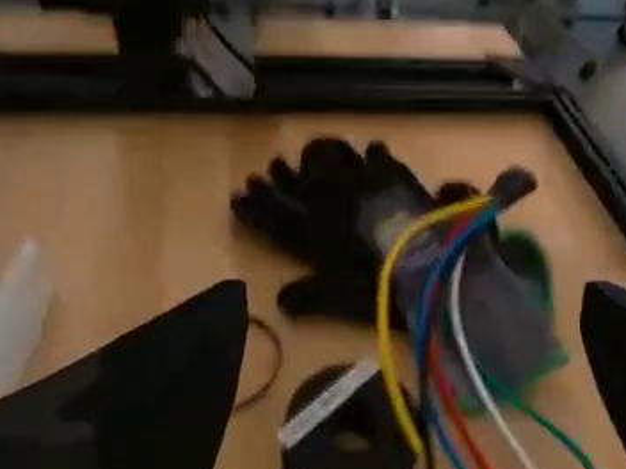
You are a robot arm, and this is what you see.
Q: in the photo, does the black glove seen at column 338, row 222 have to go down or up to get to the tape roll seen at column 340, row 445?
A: down
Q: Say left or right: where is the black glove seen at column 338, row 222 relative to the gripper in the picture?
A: left
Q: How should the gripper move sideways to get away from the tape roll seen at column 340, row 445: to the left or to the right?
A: right
